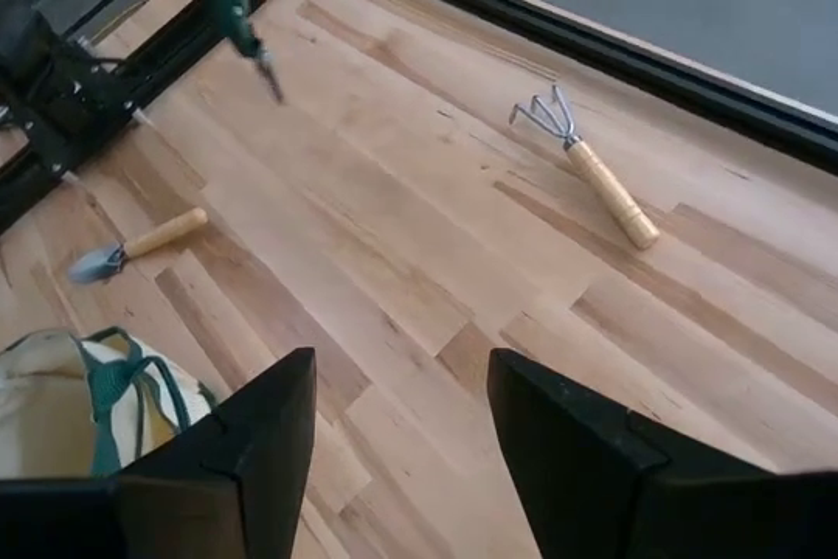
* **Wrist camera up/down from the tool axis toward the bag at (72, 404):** down
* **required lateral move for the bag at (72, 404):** left
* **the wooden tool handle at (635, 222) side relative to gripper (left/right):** right
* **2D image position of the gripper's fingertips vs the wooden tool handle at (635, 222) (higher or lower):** lower
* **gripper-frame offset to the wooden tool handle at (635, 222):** right: 17.8 cm, down: 2.8 cm, forward: 24.2 cm
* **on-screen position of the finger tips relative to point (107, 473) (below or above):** above
